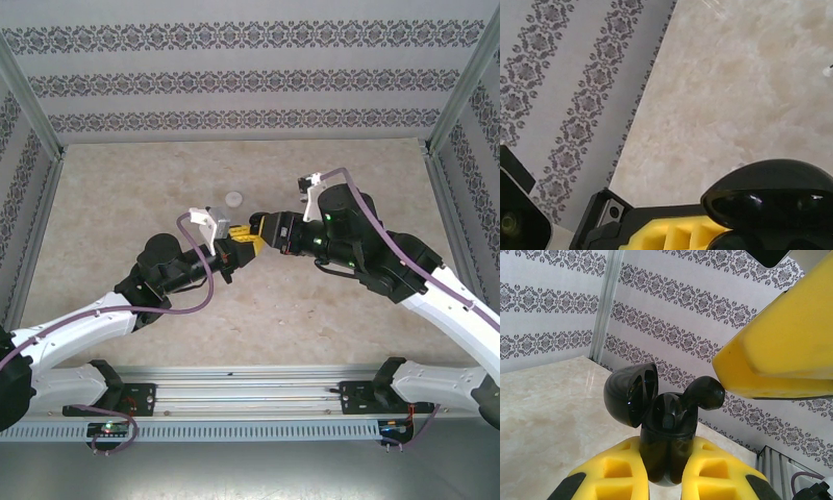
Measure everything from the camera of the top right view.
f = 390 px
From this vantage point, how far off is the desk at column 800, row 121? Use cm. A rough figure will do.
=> Roughly 50 centimetres from the viewpoint.
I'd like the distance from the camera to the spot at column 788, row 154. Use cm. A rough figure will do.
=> Somewhere near 49 centimetres.
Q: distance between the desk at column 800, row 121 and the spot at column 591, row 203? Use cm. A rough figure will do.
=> Just about 37 centimetres.
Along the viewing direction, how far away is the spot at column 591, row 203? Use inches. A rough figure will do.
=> The depth is 8 inches.
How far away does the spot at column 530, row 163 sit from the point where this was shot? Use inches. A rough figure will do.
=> About 29 inches.
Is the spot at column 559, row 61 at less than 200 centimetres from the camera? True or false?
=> True
